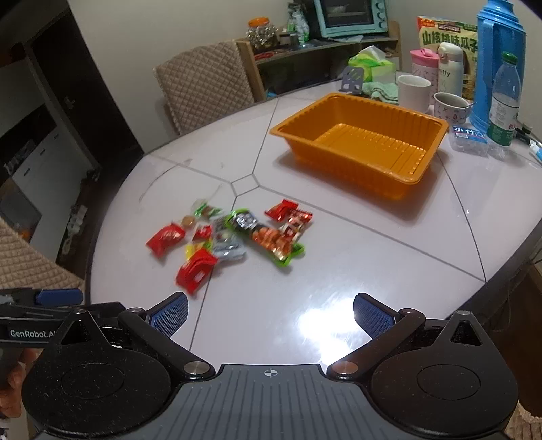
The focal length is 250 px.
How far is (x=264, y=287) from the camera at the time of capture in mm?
322

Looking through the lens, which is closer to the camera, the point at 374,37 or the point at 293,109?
the point at 293,109

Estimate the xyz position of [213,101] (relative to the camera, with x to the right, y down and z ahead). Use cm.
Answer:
(-29.5, -68.6, 115.6)

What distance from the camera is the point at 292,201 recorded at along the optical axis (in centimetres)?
40.7

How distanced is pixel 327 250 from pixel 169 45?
1435 mm

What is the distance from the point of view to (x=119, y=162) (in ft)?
8.181

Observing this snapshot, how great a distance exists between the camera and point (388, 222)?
0.336 m

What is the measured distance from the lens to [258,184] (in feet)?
1.492

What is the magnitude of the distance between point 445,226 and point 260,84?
41.28 inches

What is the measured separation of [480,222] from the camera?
0.289m

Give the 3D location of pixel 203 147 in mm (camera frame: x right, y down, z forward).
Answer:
(-172, -224, 609)

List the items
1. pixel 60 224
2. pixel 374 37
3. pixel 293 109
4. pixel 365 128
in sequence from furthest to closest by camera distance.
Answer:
1. pixel 60 224
2. pixel 374 37
3. pixel 293 109
4. pixel 365 128

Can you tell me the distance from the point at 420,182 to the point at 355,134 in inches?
7.37

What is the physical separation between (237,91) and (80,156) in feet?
8.276

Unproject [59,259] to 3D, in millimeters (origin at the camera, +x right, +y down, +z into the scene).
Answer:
(-1844, 226, 1640)

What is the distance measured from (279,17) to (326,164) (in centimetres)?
132.0

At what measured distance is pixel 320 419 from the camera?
1.59 inches

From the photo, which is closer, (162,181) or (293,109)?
(162,181)

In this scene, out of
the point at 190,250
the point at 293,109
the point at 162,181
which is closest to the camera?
the point at 190,250

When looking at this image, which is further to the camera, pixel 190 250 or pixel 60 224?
pixel 60 224

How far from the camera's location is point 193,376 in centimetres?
5.4

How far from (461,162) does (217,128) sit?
61.5 centimetres

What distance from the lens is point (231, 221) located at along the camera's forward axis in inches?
14.26
